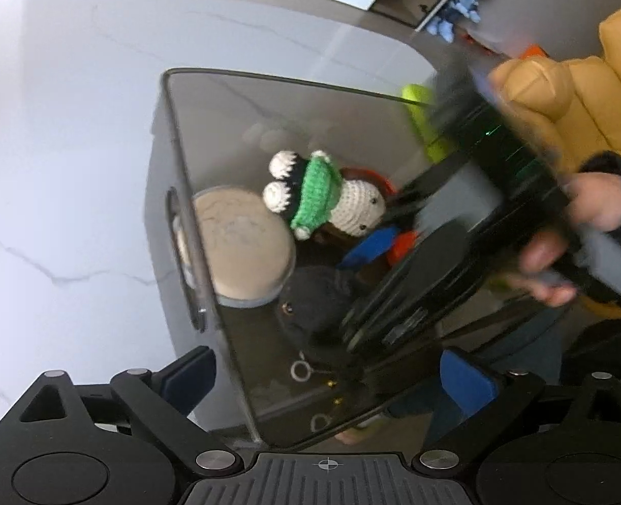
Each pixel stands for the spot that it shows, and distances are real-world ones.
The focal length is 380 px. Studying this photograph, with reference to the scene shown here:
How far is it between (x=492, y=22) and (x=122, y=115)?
307.1 centimetres

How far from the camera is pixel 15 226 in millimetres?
236

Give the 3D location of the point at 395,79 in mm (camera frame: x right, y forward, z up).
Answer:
(160, 664, 339)

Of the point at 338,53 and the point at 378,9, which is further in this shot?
the point at 378,9

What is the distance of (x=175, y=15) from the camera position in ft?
1.49

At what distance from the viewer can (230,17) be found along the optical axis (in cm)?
51.4

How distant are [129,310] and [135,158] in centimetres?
14.9

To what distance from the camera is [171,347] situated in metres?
0.27

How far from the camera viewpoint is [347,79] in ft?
1.89

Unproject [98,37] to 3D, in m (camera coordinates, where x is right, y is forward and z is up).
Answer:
(-0.273, 0.365, 0.274)

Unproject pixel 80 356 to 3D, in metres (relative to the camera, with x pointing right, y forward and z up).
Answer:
(-0.168, 0.227, -0.072)

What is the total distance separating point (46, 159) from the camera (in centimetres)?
27.3

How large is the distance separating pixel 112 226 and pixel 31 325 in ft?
0.35

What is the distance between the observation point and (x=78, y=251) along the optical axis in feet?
0.85

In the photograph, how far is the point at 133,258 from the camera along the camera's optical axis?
0.28 metres

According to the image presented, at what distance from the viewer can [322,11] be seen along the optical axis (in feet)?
5.70

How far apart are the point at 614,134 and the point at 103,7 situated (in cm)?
145.0

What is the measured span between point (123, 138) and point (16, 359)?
226 millimetres

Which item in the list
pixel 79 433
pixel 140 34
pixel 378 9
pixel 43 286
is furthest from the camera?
pixel 378 9

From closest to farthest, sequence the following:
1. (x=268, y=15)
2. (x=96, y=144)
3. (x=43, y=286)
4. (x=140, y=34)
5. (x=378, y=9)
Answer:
1. (x=43, y=286)
2. (x=96, y=144)
3. (x=140, y=34)
4. (x=268, y=15)
5. (x=378, y=9)

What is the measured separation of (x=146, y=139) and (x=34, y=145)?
0.381ft
